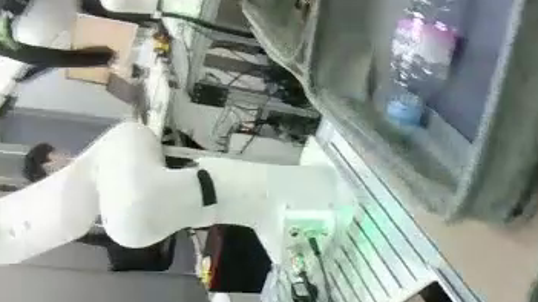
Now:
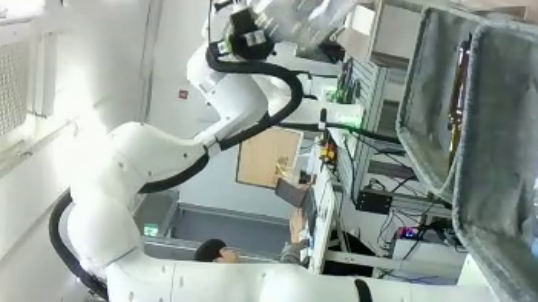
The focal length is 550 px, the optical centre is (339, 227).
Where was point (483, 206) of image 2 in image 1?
[335, 71]
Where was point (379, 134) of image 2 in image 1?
[217, 24]
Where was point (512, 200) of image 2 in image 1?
[364, 68]
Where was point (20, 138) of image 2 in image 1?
out of view
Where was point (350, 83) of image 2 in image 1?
out of view
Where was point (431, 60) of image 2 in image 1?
out of view
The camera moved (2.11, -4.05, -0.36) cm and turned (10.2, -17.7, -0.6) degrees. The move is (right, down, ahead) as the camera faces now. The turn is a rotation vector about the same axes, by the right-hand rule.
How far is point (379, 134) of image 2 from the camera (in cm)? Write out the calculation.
Same point in image 1: (217, 24)
Lens distortion: too large to triangulate
Depth ~ 215.2 cm
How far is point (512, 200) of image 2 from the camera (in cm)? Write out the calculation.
Same point in image 1: (364, 68)
Lens distortion: too large to triangulate
Depth ~ 57.5 cm
